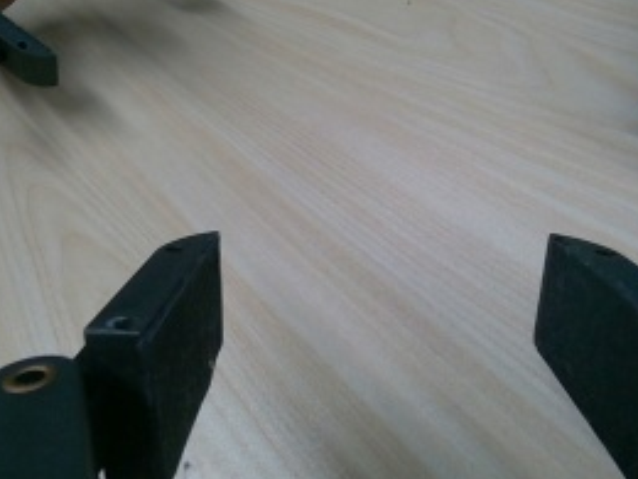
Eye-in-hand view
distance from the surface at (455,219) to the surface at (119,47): 21.7cm
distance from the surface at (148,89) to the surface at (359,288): 15.9cm
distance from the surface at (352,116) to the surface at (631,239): 10.6cm
